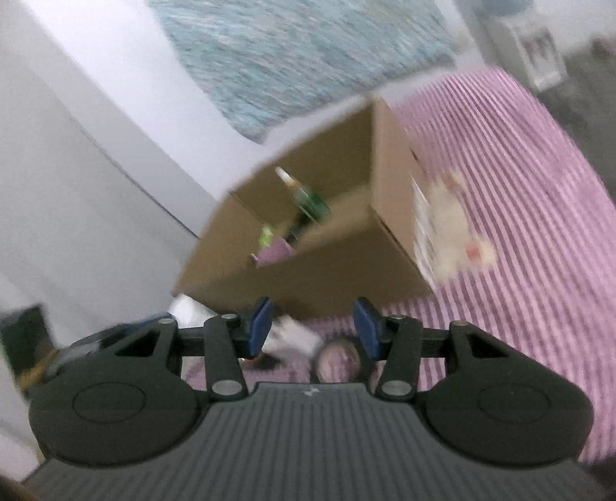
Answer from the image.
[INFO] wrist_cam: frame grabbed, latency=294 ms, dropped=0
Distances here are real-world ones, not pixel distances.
[request] Give an estimate of the distance between the spot at pixel x=337, y=203 and the spot at pixel x=391, y=29. Roughly is fine.
[reply] Around 47 inches
[request] For this image, determine the depth of the point at x=297, y=339. Roughly is fine.
[reply] Around 10 inches
[request] For the log: distance between the point at x=337, y=364 and the box at x=327, y=269? Roughly is fine.
[reply] Around 3 inches
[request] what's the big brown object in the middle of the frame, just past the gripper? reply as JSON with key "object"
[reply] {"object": "cardboard box"}
[request] Determine the distance from the point at x=297, y=339 to the white plush toy at x=454, y=227. Roughly is fine.
[reply] Around 7 inches
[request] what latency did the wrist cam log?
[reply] 294 ms
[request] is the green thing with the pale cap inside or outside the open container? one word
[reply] Inside
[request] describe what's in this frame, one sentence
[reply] A black gripper in the foreground faces an open cardboard box with a few small items in it, on pink and white striped fabric, with a patterned blue cloth behind.
